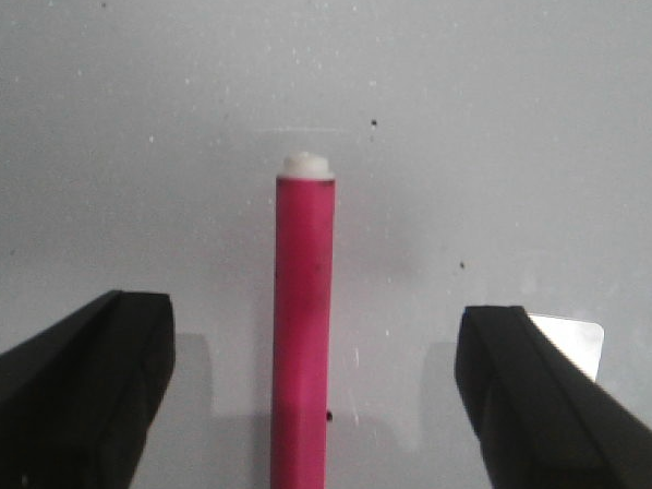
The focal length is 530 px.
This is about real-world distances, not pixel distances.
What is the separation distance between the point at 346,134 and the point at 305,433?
3.36 inches

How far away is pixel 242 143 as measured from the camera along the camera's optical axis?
153 mm

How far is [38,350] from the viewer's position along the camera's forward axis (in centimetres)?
8.4

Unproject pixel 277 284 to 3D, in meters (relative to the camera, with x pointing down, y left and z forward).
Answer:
(0.011, 0.014, 0.151)

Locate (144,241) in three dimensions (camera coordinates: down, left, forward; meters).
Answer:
(-0.001, 0.053, 0.157)

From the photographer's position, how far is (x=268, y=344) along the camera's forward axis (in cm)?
16.1

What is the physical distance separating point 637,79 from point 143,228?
0.486 feet

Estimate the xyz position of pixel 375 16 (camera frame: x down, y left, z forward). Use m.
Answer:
(-0.064, -0.014, 0.148)

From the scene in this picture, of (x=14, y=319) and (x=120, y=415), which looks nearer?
(x=120, y=415)

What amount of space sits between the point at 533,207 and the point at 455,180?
0.079 feet

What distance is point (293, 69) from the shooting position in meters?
0.150

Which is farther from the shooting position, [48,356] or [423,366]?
[423,366]

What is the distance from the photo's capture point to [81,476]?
0.228 ft

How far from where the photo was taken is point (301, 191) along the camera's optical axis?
0.468 feet

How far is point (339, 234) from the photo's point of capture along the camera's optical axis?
15.6 cm

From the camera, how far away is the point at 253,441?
0.165m

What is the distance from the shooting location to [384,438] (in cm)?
16.5

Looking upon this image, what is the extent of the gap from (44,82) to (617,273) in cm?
17.5

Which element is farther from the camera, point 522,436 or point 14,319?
point 14,319

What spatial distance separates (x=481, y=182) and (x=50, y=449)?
4.91 inches
